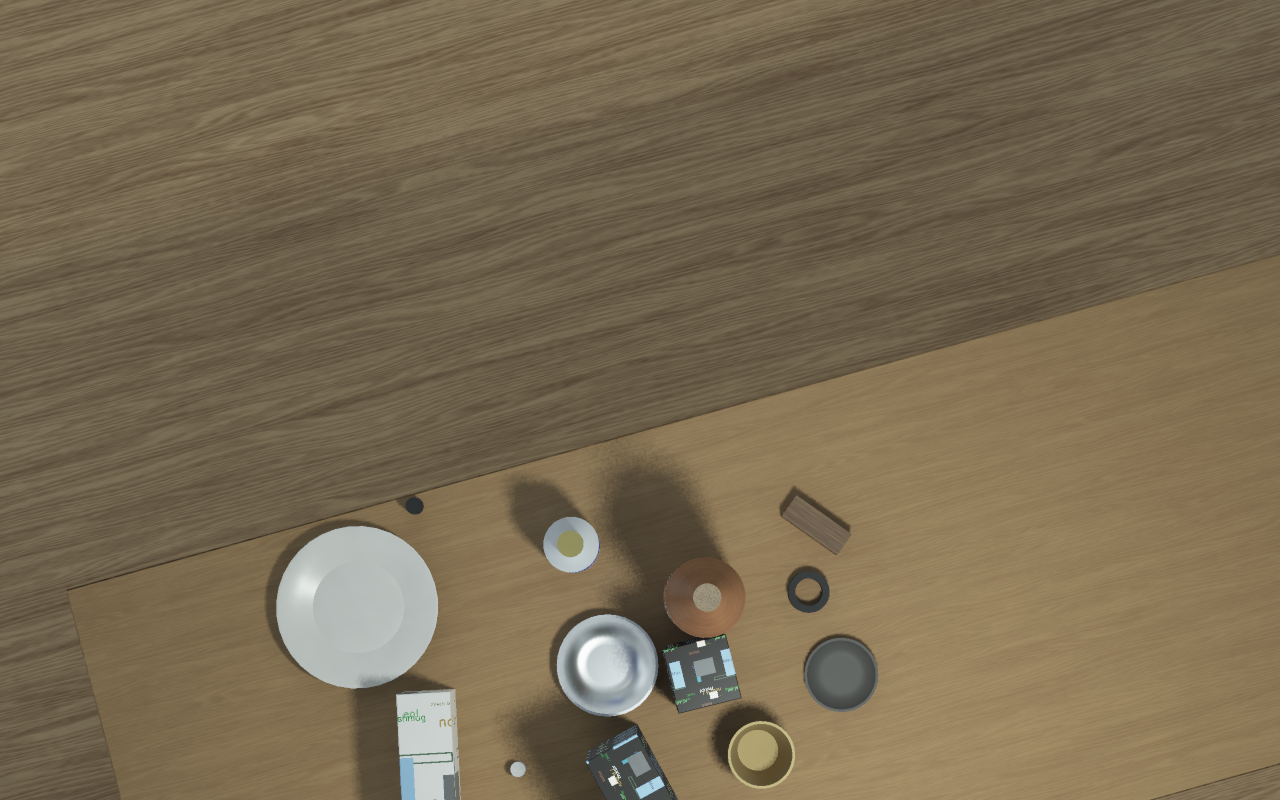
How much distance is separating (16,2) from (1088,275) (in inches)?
67.22

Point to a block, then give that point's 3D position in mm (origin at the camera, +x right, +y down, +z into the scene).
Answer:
[816, 525], at (206, 147, 3187)

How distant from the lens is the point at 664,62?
4.209m

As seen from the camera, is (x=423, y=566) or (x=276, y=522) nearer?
(x=423, y=566)

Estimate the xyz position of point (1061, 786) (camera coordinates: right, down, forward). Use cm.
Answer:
(49.4, 45.3, 319.2)

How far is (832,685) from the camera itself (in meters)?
3.196

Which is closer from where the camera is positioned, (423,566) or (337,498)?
(423,566)

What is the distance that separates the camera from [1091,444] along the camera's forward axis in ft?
10.565

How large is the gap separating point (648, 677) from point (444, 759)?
26.1cm

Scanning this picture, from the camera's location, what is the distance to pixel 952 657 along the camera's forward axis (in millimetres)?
3202

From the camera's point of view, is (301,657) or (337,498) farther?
(337,498)

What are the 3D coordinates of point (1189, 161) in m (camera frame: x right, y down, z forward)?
(0.847, -0.368, 4.199)

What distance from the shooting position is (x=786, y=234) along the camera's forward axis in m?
4.190

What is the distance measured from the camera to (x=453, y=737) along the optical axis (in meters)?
3.124

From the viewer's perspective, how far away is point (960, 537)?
10.539 ft

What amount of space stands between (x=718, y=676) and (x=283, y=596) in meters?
0.544

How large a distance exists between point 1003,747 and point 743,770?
31.0 centimetres

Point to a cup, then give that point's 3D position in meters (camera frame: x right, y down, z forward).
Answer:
(761, 754), at (0.142, 0.415, 3.190)

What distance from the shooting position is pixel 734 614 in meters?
2.959
